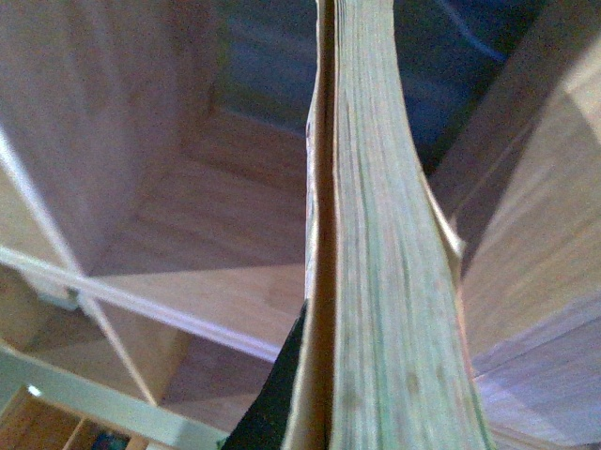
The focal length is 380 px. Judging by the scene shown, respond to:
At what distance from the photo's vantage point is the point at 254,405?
0.064 meters

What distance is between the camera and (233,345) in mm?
365

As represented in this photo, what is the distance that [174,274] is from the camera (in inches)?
14.94
